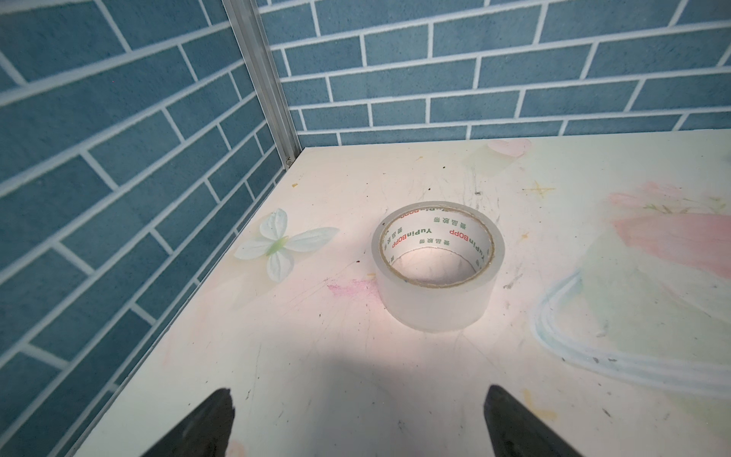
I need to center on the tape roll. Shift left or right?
right
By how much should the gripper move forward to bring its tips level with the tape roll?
15.9 cm
